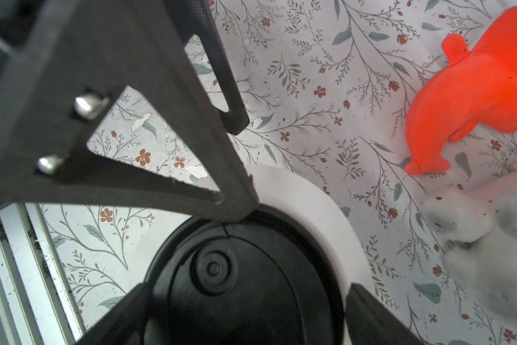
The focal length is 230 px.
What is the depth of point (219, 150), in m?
0.066
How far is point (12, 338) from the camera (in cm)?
24.7
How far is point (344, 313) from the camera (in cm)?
9.8
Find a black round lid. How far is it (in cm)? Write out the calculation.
Pixel: (246, 313)
Endpoints: (151, 291), (338, 291)
Span in the image = 338 − 151 = 187 px
Actual span ≈ 7.8 cm
Depth = focal length × actual span / span in the image = 230 × 7.8 / 187 = 9.6 cm
